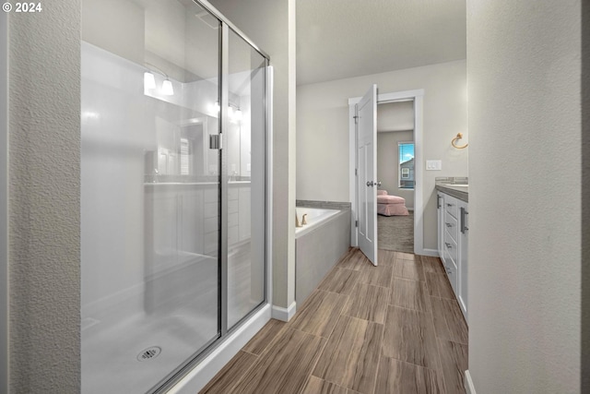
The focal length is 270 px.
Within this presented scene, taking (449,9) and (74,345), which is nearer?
(74,345)

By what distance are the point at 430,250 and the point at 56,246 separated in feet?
11.6

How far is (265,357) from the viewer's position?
4.69 ft

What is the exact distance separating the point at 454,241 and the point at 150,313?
2079 millimetres

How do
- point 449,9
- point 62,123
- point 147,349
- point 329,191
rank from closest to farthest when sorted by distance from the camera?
point 62,123 → point 147,349 → point 449,9 → point 329,191

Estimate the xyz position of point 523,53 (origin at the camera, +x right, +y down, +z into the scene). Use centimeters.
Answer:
(53, -33, 62)

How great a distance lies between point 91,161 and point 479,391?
185 centimetres

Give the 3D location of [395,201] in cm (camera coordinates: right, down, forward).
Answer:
(257, 12, 690)

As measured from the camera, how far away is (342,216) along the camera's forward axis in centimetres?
325

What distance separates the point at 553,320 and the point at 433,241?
3.07 m

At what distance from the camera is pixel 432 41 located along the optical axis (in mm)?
2760

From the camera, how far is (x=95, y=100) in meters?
1.18

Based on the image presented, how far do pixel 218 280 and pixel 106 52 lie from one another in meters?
1.21

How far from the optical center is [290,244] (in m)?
1.82

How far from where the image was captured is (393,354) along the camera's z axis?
1454mm

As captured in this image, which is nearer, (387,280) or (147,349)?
(147,349)

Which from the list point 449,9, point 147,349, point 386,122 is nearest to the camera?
point 147,349

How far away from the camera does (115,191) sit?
1.34 meters

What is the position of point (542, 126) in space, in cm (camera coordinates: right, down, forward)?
(50, -14, 54)

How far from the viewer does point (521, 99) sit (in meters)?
0.63

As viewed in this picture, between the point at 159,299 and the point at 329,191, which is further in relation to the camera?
the point at 329,191

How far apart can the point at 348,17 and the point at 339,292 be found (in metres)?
2.40

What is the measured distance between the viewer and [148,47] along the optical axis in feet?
4.18
